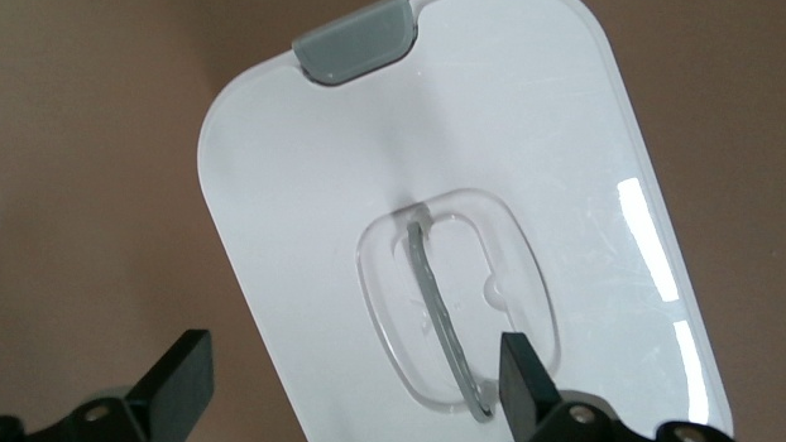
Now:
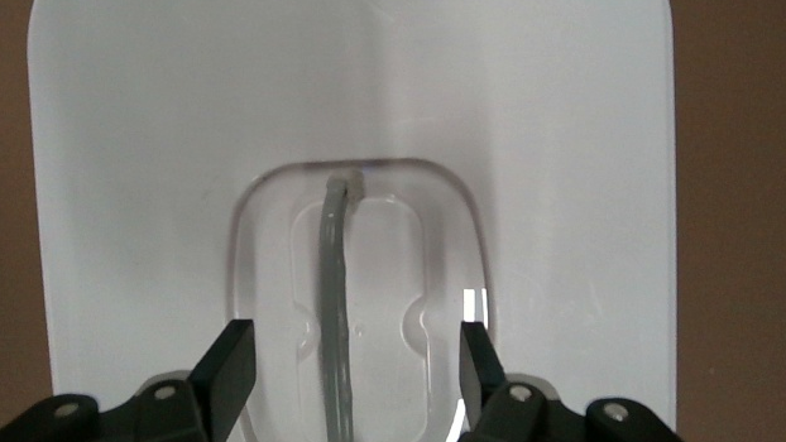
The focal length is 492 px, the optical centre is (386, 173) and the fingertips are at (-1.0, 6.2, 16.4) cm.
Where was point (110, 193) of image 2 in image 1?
[280, 268]
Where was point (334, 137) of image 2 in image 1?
[403, 192]
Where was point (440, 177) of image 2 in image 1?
[480, 194]
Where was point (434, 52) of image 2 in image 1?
[448, 119]
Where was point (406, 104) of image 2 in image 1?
[442, 157]
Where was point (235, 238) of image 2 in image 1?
[362, 271]
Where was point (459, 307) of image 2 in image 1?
[518, 274]
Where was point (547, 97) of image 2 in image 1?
[533, 124]
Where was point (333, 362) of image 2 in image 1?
[443, 333]
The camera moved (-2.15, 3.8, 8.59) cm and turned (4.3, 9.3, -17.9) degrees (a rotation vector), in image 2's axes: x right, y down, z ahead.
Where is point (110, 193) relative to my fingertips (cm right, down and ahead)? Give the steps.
Match in image 1: (280, 268)
Lens distortion: small
With the camera's turn undone = (280, 268) rotated by (-4.3, -9.3, 17.9) degrees = (159, 260)
Shift in y = 260 - 193 = 67 px
Pixels from centre = 260 - 173 = 87 px
Depth = (focal length * move down - pixels from centre * move ahead) / shift = (492 * 3.8 - 87 * 8.59) / 67 = (1869.6 - 747.33) / 67 = 1122.27 / 67 = 16.8 cm
Right of the camera = (x - centre x) * depth / focal length = (110 - 386) * 16.8 / 492 = -9.4 cm
Down from the camera = (y - centre y) * depth / focal length = (193 - 173) * 16.8 / 492 = 0.7 cm
From the fingertips = (right, down, depth) - fingertips = (-9.4, 0.7, 16.8) - (-1.0, 6.2, 16.4) = (-8.4, -5.5, 0.4) cm
Between the fingers? no
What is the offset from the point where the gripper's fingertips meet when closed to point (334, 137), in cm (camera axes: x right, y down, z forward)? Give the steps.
Match in image 1: (403, 192)
Lens distortion: small
With the camera's turn undone = (403, 192) rotated by (-4.3, -9.3, 17.9) degrees = (311, 221)
Shift in y = 221 - 137 = 84 px
Pixels from centre = 221 - 173 = 48 px
Depth = (focal length * move down - pixels from centre * move ahead) / shift = (492 * 3.8 - 48 * 8.59) / 84 = (1869.6 - 412.32) / 84 = 1457.28 / 84 = 17.3 cm
Right of the camera = (x - centre x) * depth / focal length = (334 - 386) * 17.3 / 492 = -1.8 cm
Down from the camera = (y - centre y) * depth / focal length = (137 - 173) * 17.3 / 492 = -1.3 cm
From the fingertips = (right, down, depth) - fingertips = (-1.8, -1.3, 17.3) - (-1.0, 6.2, 16.4) = (-0.8, -7.5, 0.9) cm
Between the fingers? no
